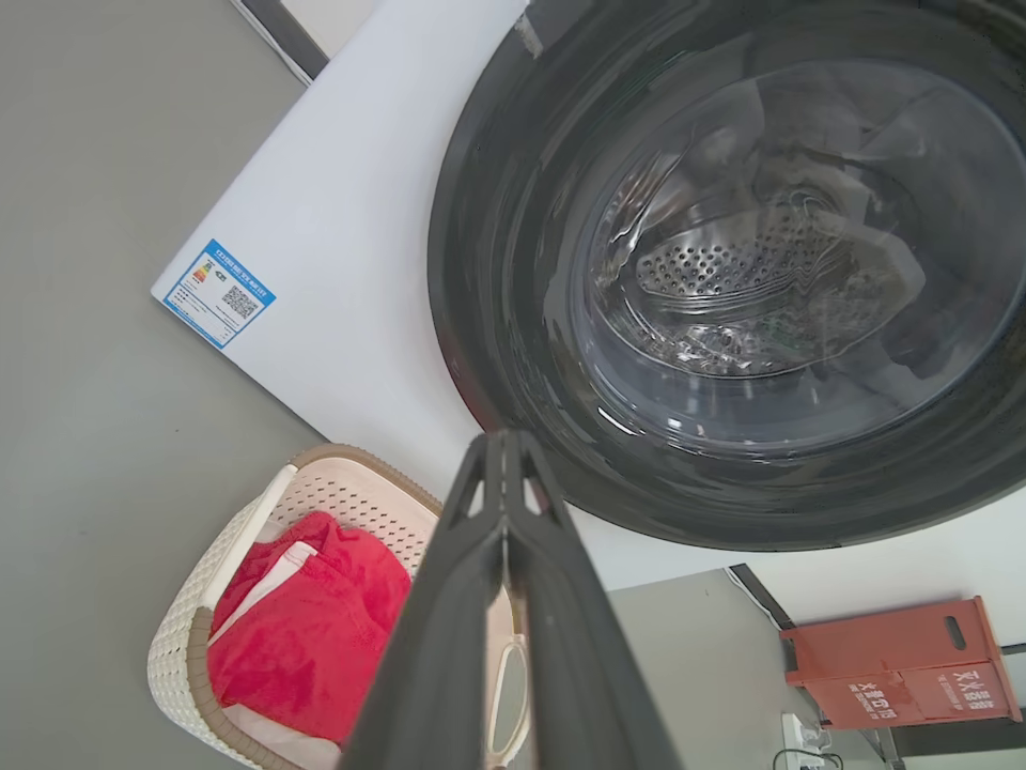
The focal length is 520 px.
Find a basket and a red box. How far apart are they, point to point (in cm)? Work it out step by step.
Basket: at (309, 502), depth ≈ 47.0 cm
Red box: at (902, 663), depth ≈ 105.1 cm
Offset across the image ≈ 113.0 cm
Depth offset = 105.1 − 47.0 = 58.1 cm
Straight-line distance = √(offset across the image² + depth offset²) = √(113.0² + 58.1²) = 127.1 cm
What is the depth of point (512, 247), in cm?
37.7
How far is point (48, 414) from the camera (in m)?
0.42
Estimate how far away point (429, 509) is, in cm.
47.6
